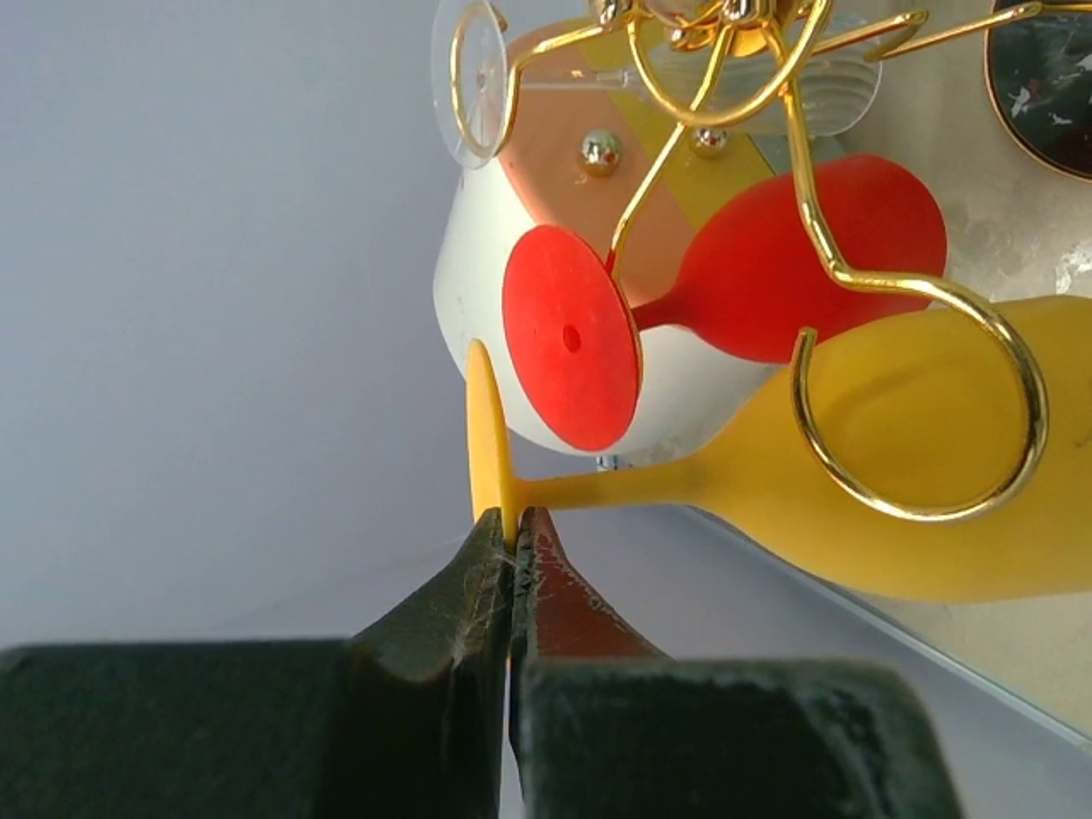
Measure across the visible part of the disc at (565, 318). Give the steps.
Physical size ~ 7.5 cm
Edges: (535, 227), (608, 447)
Size in the image = sqrt((608 - 535)**2 + (447 - 227)**2) = 232 px
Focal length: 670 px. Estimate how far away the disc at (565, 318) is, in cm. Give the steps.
Depth = focal length * physical size / size in the image = 670 * 7.5 / 232 = 21.7 cm
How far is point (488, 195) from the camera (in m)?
0.345
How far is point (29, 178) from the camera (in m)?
0.475
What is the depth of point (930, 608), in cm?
48.1
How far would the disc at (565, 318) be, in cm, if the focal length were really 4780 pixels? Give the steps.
Depth = focal length * physical size / size in the image = 4780 * 7.5 / 232 = 154.5 cm
